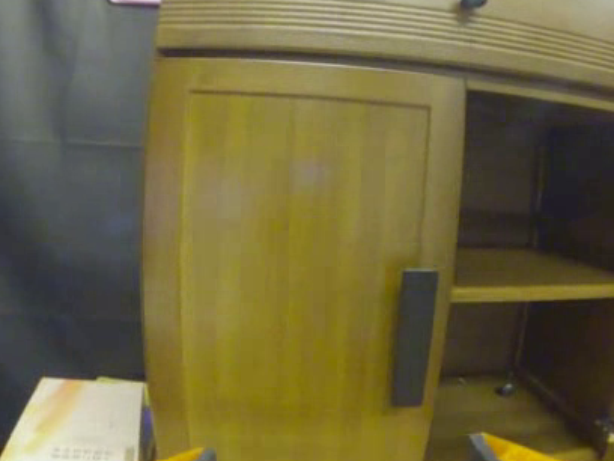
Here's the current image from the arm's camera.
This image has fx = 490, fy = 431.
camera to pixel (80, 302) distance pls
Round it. About 95 cm from the camera.
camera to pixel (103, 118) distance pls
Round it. About 95 cm from the camera.
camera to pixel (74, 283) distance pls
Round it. About 95 cm from the camera.
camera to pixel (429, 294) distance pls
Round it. About 41 cm from the camera.
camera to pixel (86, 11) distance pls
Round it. About 92 cm from the camera.
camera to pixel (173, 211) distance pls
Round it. About 42 cm from the camera.
